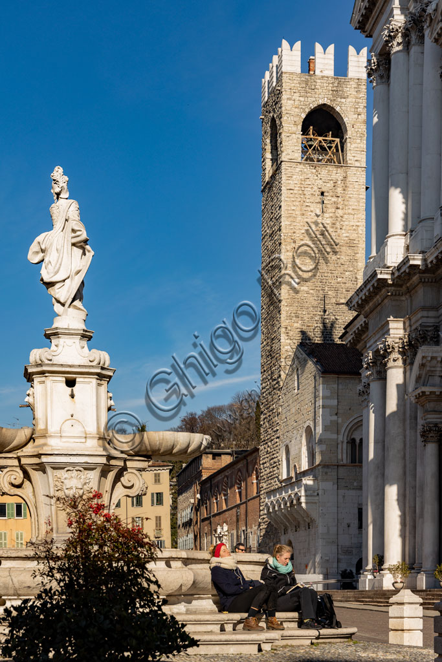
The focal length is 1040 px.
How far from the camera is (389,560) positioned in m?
32.0

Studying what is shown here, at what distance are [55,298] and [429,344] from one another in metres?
18.6

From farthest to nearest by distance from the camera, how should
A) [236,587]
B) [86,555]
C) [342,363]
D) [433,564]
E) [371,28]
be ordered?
[342,363] → [371,28] → [433,564] → [236,587] → [86,555]

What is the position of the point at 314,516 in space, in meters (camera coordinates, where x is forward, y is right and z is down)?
(51.06, 4.59, 9.07)

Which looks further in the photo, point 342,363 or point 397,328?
point 342,363

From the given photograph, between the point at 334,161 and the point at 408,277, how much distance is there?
34.9 metres

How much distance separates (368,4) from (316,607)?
1101 inches

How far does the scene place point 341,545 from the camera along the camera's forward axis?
165 ft

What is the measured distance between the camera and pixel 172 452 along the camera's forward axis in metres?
14.8

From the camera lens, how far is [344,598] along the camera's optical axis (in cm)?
3316

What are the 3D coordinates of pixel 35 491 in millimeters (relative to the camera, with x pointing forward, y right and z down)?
(14344, -2544, 2202)

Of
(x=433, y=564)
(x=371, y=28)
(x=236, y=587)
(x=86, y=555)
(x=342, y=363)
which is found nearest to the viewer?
(x=86, y=555)

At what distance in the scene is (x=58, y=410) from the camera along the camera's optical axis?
14258mm

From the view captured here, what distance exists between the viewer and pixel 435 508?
29.8m

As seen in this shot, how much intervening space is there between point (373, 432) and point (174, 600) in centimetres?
2219

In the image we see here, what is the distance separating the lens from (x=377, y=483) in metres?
34.0

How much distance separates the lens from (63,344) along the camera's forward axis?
47.4 ft

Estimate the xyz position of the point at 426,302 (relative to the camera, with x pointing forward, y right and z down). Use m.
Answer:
(31.36, 6.19, -0.87)

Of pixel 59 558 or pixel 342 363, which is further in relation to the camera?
pixel 342 363

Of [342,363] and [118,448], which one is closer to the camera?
[118,448]

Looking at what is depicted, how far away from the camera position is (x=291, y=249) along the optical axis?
6312 centimetres

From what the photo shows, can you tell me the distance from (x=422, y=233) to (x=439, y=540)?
911 centimetres

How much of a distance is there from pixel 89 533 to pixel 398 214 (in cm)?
2622
